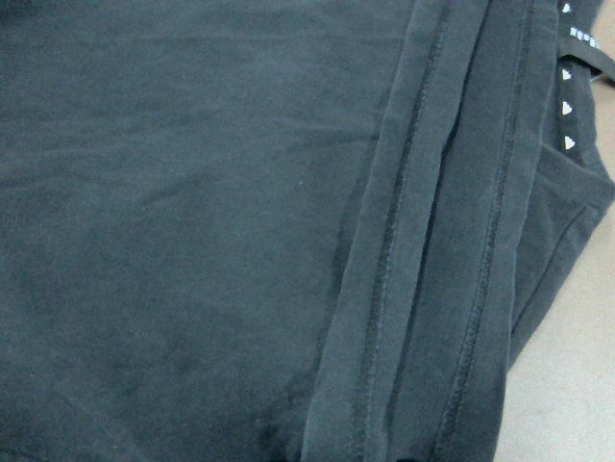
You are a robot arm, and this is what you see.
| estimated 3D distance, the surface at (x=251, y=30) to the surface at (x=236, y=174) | 7.9 centimetres |
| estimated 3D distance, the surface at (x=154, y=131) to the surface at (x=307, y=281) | 9.8 centimetres |
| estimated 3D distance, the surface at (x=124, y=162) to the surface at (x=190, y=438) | 12.0 centimetres |
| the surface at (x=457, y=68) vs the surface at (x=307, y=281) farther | the surface at (x=457, y=68) |
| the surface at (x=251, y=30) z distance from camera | 22.5 centimetres |
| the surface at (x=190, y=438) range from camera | 17.3 centimetres |
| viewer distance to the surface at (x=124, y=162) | 19.9 centimetres |
